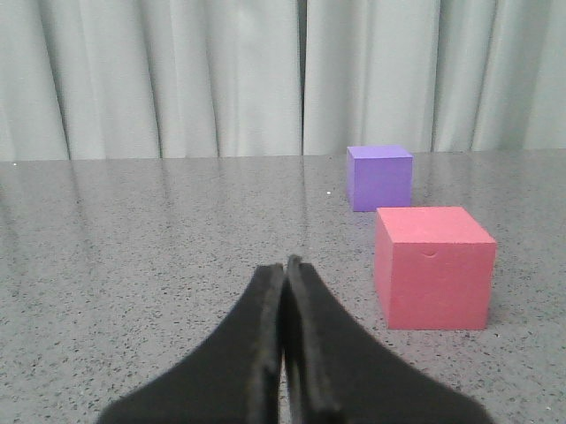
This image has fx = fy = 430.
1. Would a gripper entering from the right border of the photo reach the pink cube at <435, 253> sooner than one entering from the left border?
yes
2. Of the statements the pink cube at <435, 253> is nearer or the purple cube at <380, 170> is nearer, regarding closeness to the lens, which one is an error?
the purple cube is nearer
